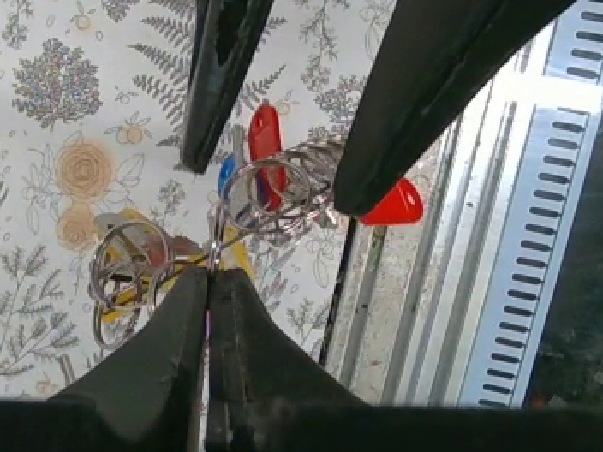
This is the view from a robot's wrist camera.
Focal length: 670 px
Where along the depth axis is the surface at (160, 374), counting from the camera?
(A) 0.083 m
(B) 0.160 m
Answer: A
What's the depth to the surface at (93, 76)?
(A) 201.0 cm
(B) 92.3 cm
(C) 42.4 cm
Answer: C
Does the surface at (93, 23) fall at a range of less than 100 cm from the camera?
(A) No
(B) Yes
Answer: B
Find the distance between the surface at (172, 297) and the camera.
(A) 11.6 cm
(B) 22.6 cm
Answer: A
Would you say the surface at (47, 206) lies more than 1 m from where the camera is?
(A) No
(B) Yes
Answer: A
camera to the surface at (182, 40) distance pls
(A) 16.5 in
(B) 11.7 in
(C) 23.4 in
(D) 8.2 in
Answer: A
